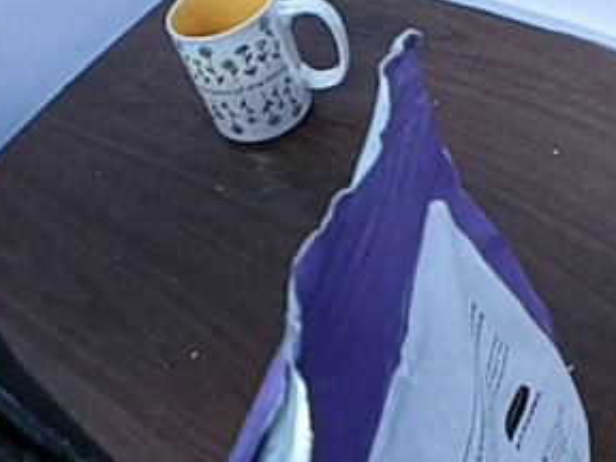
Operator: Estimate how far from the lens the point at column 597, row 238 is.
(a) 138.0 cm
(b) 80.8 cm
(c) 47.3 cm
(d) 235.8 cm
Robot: c
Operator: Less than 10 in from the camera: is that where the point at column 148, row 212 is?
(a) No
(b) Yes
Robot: a
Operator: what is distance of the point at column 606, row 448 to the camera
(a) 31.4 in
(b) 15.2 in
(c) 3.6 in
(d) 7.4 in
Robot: b
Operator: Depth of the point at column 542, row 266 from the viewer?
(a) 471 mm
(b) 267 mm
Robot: a
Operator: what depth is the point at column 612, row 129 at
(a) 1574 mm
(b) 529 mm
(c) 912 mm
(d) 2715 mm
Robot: b
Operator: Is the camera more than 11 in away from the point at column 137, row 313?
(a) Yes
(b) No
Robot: a
